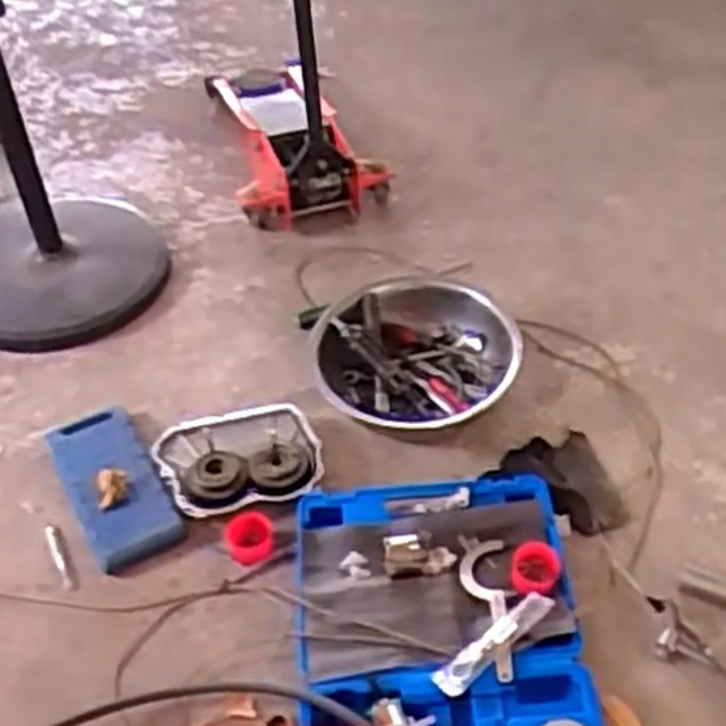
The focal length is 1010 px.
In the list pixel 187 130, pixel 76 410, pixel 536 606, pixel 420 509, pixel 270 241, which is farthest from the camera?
pixel 187 130

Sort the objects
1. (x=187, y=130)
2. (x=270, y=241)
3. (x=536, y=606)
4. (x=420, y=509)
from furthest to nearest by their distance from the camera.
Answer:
(x=187, y=130), (x=270, y=241), (x=420, y=509), (x=536, y=606)

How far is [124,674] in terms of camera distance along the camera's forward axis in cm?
147.3

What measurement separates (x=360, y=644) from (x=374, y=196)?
1.12m

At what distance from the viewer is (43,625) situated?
1546mm

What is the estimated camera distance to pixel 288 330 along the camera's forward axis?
6.484 feet

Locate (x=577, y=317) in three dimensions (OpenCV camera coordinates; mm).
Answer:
(467, -100, 2185)

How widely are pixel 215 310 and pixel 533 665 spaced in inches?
38.86

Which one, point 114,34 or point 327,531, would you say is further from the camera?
point 114,34

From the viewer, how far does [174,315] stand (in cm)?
198.3

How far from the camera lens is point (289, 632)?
4.861 feet

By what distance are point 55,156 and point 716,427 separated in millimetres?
1551

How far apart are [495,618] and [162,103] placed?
160.7 cm

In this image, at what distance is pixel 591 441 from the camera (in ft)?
5.86

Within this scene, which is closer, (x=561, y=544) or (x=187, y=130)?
(x=561, y=544)

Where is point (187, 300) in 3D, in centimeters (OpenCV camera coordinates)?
(-35.8, -12.9, 209.5)

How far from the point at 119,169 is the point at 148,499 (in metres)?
1.01

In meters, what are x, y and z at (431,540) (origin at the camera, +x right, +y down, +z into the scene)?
(0.104, 0.270, 1.540)

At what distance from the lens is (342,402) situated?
179.3 cm

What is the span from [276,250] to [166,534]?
748 mm

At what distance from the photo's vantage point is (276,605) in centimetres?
152.6

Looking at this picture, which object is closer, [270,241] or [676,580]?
[676,580]

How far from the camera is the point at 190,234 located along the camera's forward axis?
2.25 metres
